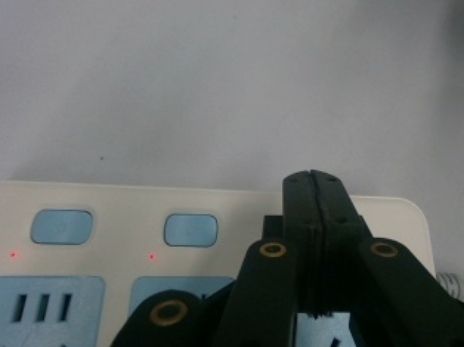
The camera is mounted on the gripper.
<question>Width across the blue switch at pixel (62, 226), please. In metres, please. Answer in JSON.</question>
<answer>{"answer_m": 0.012}</answer>
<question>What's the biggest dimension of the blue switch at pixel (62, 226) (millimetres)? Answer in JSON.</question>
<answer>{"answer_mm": 18}</answer>
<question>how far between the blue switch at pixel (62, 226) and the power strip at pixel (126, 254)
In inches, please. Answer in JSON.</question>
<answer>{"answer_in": 0.9}</answer>
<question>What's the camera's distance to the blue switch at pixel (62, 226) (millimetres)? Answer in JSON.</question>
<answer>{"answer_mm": 107}</answer>
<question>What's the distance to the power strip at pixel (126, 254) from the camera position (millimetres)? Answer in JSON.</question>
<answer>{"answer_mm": 107}</answer>
